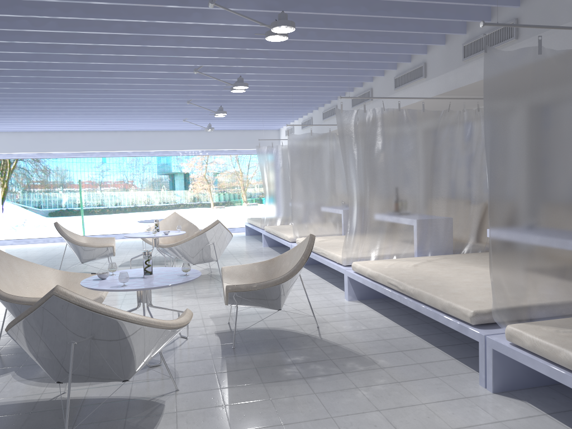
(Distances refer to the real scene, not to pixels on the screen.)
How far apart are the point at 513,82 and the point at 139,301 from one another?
109 inches

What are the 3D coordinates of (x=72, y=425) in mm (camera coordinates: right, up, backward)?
(-1058, -1049, -2459)

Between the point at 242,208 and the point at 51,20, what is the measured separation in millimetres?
9788

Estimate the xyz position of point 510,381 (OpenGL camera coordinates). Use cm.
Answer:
(122, -91, -269)

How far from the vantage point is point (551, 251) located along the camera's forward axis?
2752 mm

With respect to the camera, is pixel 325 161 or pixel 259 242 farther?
pixel 259 242

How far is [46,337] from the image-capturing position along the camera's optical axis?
2.27 metres

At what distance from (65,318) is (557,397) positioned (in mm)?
2486

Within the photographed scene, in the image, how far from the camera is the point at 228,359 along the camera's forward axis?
3.32 meters

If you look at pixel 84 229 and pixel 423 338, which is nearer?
pixel 423 338

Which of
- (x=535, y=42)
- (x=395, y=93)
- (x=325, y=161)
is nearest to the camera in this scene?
(x=535, y=42)

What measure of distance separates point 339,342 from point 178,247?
2.87m

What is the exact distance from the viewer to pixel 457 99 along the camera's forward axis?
5322mm

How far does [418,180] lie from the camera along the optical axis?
4.94 metres

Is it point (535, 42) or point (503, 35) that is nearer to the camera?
point (535, 42)

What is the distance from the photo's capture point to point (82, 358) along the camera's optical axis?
233 cm

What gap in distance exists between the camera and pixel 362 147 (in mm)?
4844

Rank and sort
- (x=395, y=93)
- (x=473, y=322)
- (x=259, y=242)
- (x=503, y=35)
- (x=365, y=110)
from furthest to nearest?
(x=259, y=242)
(x=395, y=93)
(x=365, y=110)
(x=503, y=35)
(x=473, y=322)

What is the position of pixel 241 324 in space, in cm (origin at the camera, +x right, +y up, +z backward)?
(-37, -92, -413)

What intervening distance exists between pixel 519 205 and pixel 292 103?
227 inches

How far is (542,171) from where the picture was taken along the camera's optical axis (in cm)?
274

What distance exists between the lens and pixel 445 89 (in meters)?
4.84

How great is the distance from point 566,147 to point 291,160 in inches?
174
